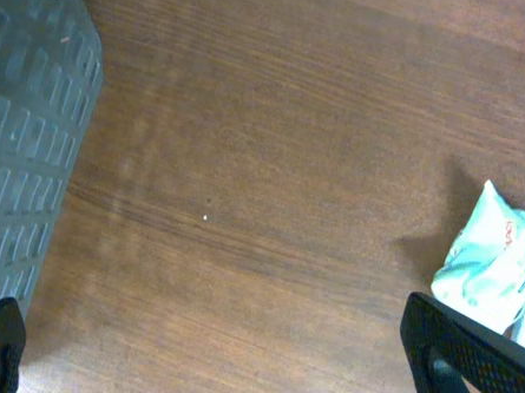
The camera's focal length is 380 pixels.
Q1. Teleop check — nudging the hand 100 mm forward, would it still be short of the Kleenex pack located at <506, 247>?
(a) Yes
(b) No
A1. a

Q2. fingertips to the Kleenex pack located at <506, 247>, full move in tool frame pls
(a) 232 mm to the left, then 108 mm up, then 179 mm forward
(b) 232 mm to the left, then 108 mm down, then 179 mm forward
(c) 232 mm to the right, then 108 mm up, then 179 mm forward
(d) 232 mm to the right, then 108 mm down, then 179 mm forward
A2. d

